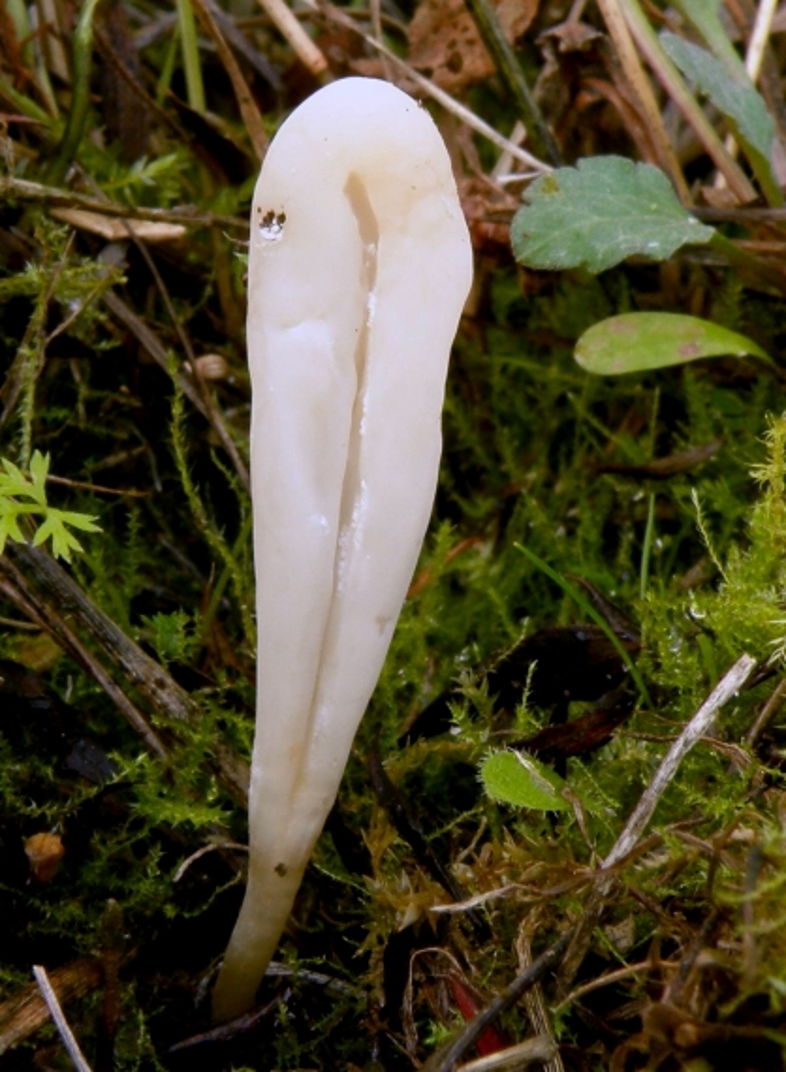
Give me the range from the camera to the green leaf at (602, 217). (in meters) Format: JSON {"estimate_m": 0.14}
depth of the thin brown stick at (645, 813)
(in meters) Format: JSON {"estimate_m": 0.11}
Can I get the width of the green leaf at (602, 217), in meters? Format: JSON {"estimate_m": 0.01}
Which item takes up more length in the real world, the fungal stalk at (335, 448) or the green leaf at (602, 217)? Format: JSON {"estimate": "fungal stalk"}
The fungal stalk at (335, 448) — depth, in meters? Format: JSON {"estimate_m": 0.11}
